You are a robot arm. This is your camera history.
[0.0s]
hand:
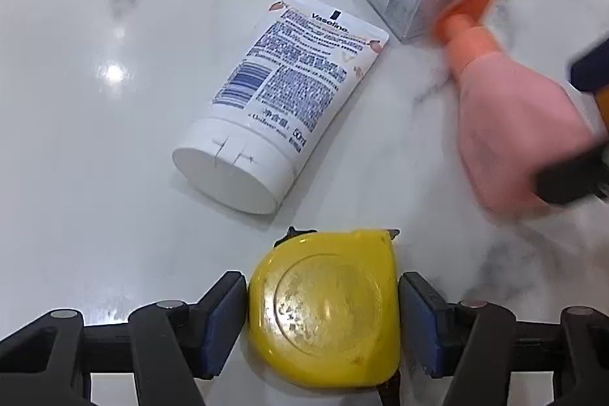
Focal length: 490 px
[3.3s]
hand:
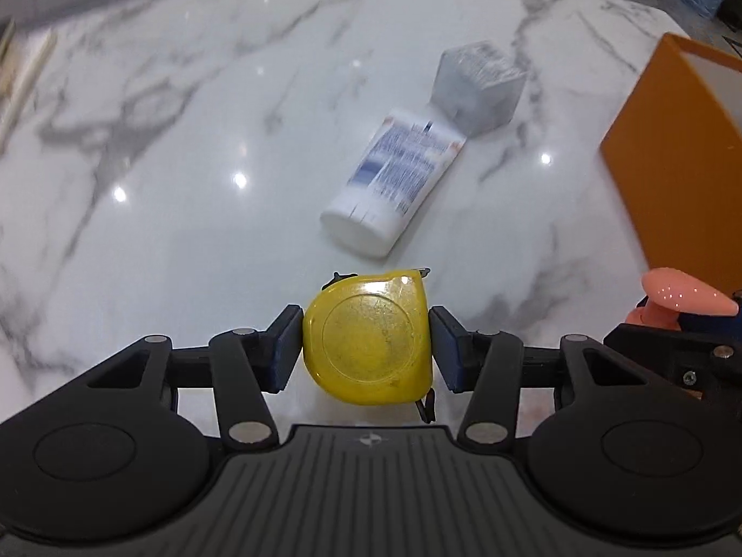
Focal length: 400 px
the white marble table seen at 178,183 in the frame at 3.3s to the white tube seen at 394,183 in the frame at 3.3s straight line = 0.14 m
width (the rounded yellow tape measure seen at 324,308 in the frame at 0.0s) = 0.04 m
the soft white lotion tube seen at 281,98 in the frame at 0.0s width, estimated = 0.04 m
